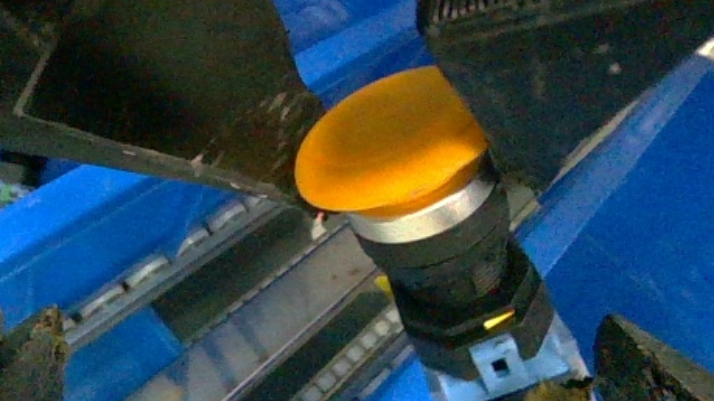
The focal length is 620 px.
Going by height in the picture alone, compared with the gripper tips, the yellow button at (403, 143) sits higher.
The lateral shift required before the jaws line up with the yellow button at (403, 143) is 16 mm right.
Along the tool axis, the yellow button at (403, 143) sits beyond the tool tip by 30 mm.
